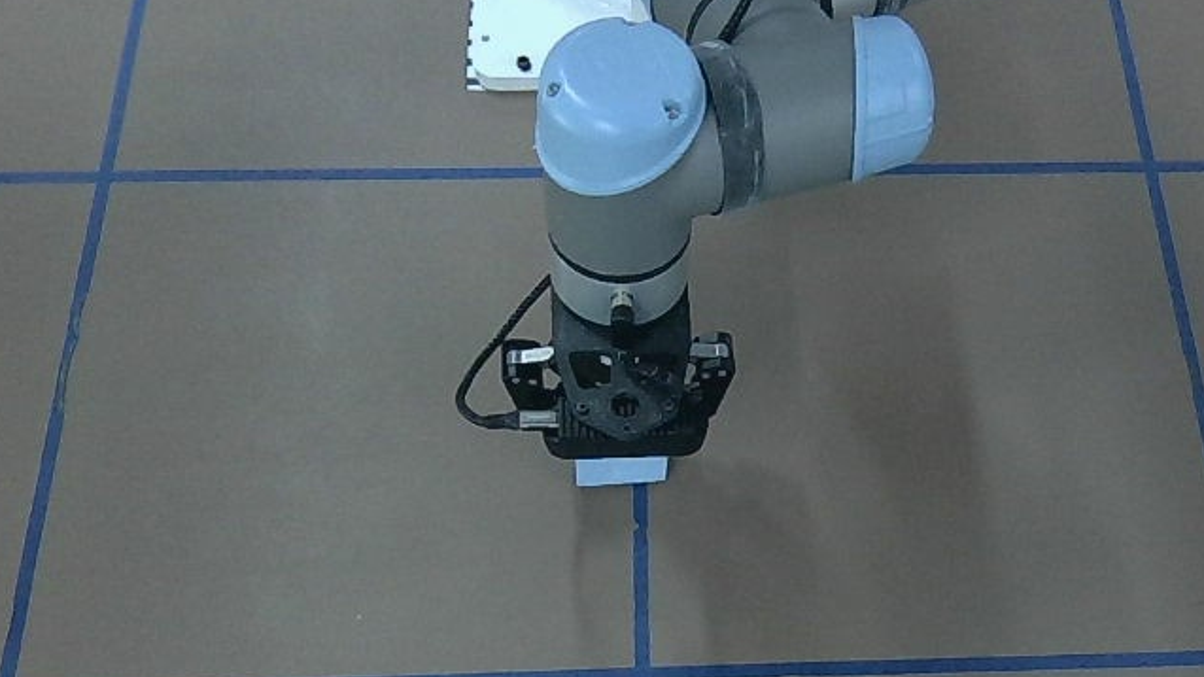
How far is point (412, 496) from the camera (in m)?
0.877
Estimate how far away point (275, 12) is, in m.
1.043
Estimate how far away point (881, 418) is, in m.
0.921
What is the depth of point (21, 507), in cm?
85.7
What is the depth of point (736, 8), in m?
0.663
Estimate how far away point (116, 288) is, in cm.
92.7
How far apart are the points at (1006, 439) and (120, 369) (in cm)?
61.9
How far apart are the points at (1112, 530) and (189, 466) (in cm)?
62.5
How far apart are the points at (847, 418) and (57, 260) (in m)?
0.576
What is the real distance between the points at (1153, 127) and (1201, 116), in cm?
4.4
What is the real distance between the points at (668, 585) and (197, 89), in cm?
54.8
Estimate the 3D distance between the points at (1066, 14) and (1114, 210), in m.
0.194
